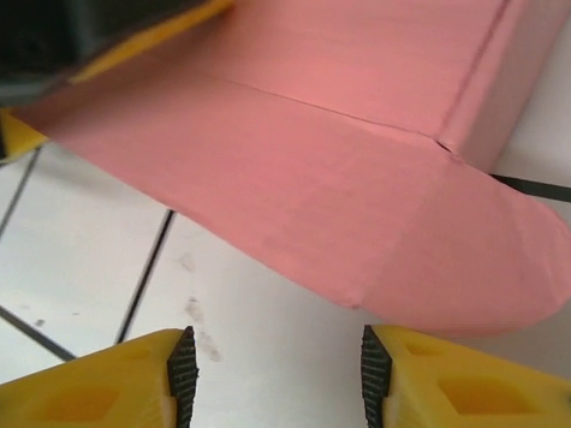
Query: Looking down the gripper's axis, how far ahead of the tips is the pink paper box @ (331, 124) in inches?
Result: Around 1.5 in
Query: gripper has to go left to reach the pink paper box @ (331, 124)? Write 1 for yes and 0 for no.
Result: 0
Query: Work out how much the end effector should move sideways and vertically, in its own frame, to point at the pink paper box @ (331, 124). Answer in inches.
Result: Right: 0.5 in; up: 1.3 in
